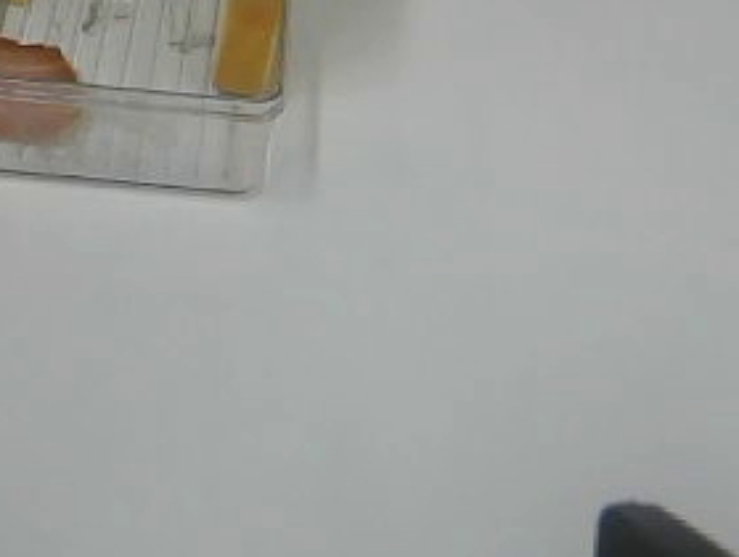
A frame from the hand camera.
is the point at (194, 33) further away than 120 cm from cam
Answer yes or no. No
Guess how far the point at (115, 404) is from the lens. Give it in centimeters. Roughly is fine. Its depth is about 40 cm.
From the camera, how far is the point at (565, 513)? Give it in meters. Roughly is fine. Close to 0.40 m.
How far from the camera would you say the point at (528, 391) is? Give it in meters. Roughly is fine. Depth: 0.43 m.
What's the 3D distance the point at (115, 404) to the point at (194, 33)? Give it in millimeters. roughly 180 mm
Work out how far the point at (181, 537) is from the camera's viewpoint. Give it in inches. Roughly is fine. Looks like 15 in.
